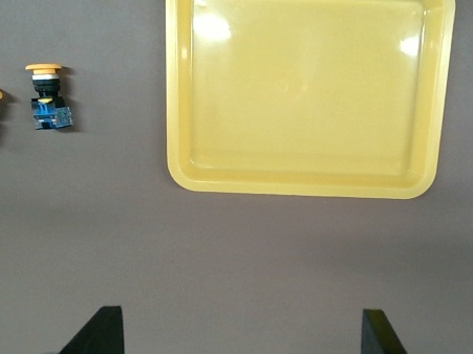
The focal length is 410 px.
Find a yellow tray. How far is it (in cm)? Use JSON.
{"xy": [306, 73], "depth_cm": 50.5}
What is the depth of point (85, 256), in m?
0.56
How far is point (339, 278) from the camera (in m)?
0.56
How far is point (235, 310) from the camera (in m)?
0.57
